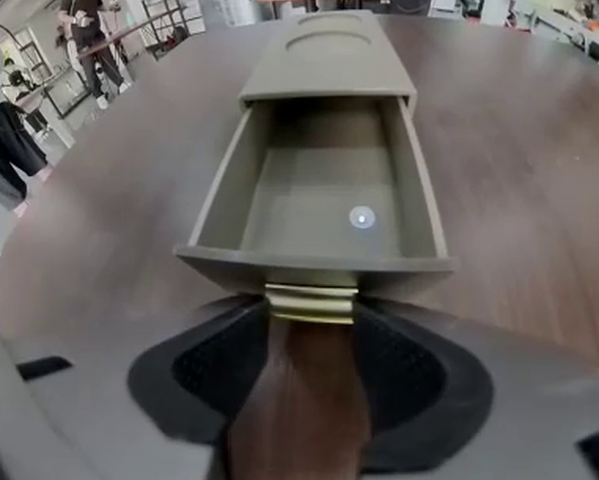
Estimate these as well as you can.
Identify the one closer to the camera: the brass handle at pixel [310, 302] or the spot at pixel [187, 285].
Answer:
brass handle at pixel [310, 302]
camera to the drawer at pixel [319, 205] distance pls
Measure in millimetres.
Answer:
135
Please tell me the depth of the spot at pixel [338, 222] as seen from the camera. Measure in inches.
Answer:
5.2
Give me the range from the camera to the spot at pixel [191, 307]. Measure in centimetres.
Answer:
14.9
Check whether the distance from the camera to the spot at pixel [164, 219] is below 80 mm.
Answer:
No
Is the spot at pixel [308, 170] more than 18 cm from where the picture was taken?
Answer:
No
